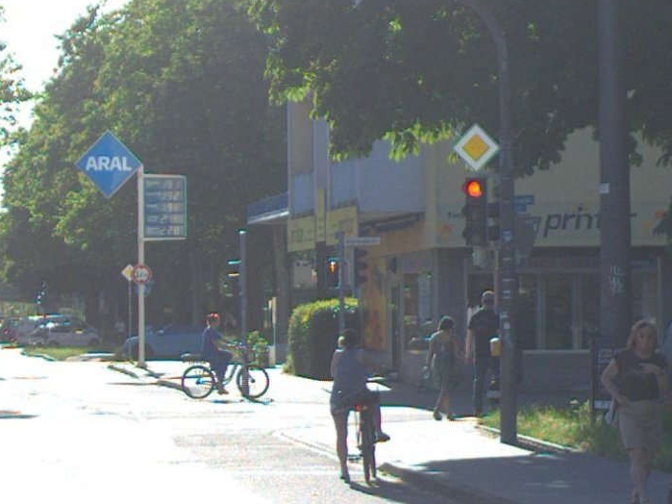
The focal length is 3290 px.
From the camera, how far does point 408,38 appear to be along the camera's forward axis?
1610 inches

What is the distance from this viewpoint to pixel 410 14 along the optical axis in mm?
40951

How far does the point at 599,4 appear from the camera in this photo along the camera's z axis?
41301 mm

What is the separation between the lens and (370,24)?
41489 millimetres

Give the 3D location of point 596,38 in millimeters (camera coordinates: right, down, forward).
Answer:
(3268, -2651, 41434)

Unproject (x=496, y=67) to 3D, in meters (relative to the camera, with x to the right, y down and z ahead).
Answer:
(1.99, -2.27, 41.13)

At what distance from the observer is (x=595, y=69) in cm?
4130

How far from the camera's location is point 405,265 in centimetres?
7750

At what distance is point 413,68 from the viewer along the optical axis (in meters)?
42.7

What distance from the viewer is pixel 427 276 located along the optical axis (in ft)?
246

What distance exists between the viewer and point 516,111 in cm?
4125

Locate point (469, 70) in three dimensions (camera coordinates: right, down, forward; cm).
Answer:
(169, -229, 4191)
